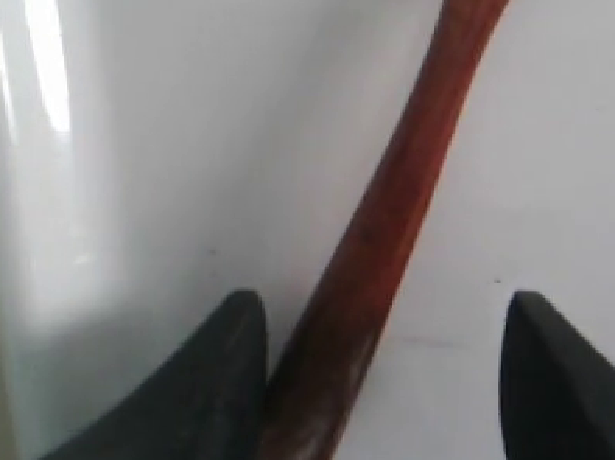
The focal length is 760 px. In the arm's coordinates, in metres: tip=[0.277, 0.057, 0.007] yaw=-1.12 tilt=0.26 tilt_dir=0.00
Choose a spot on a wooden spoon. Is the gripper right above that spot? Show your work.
Wooden spoon: at (413, 185)
Going straight down, the gripper lands at: (377, 315)
Offset right in the image: about 0.003 m
Offset up in the image: about 0.027 m
Image right, in the arm's axes = (cos(yaw), sin(yaw)) = (cos(-1.12), sin(-1.12)) = (0.436, -0.900)
Image up, in the arm's axes = (-sin(yaw), cos(yaw)) = (0.900, 0.436)
Move = offset right * image right + offset up * image up = 0.003 * (0.436, -0.900) + 0.027 * (0.900, 0.436) = (0.026, 0.009) m
Target = tip + move = (0.277, 0.057) + (0.026, 0.009) = (0.303, 0.066) m
Length of the move = sqrt(0.026^2 + 0.009^2) = 0.028 m
Lined up (within 0.02 m)? 0.028 >= 0.02, so no
